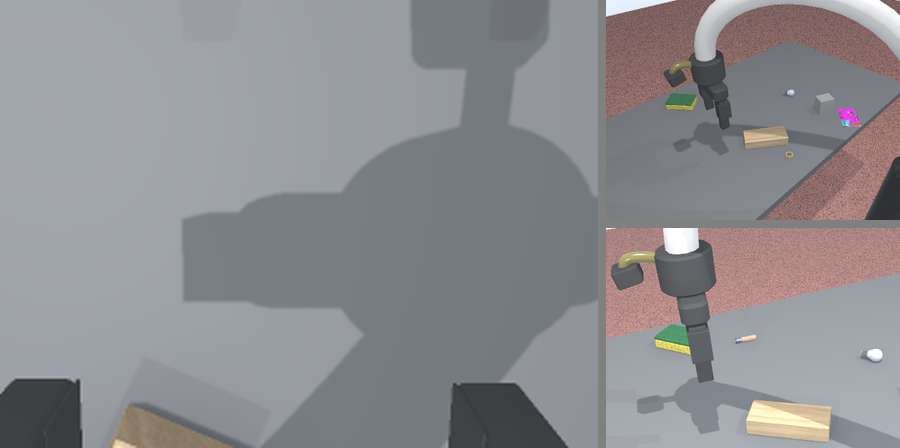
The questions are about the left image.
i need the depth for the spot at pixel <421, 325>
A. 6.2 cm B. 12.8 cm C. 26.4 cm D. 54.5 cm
C.

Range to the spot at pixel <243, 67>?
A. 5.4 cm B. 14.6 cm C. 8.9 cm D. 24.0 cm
D.

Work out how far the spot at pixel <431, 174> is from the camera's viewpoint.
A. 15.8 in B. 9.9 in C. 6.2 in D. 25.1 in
B.

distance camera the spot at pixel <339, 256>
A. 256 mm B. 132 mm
A.

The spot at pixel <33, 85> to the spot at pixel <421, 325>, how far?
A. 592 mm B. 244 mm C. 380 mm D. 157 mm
D.

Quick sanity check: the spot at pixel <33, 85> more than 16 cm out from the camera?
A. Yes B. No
A.

